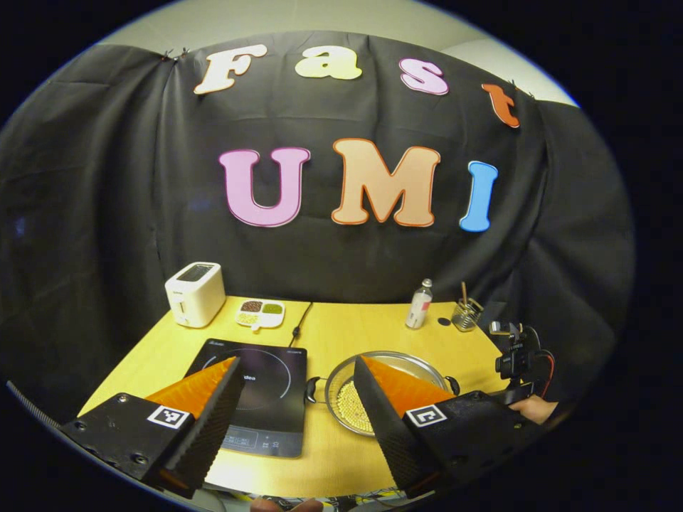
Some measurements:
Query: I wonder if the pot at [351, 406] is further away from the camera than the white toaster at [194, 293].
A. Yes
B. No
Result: B
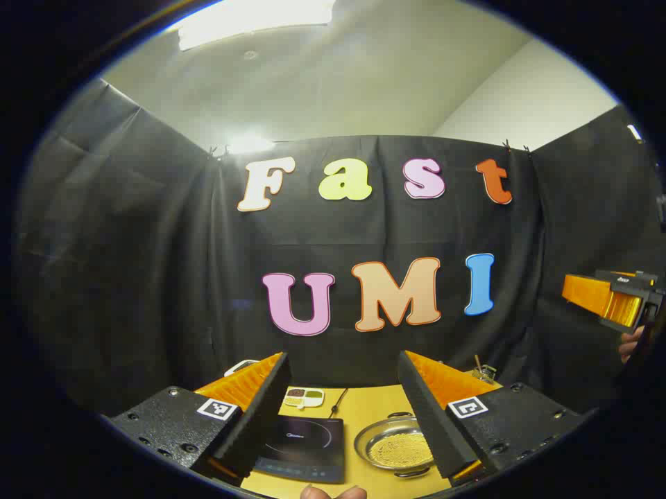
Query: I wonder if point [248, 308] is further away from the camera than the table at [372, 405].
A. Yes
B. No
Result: A
